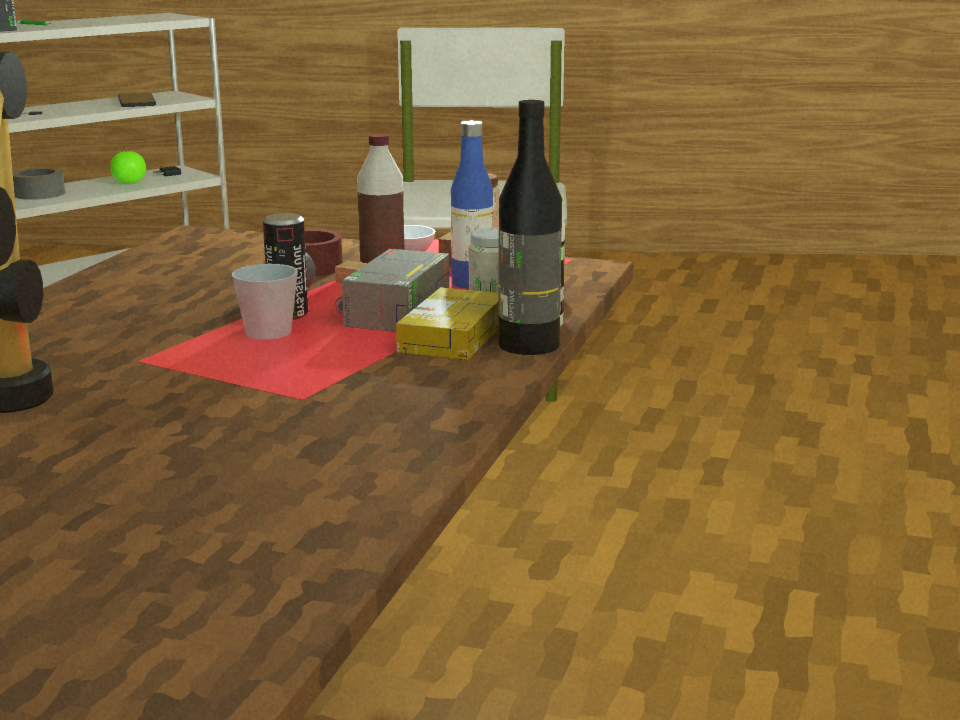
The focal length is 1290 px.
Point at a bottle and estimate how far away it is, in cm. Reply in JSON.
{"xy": [469, 200], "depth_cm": 179.1}
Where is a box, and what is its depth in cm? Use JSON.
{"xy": [449, 324], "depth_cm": 156.1}
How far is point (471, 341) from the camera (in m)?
1.557
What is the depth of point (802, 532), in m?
2.501
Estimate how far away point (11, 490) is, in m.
1.219
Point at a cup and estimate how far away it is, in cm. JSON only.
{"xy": [266, 299], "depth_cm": 160.2}
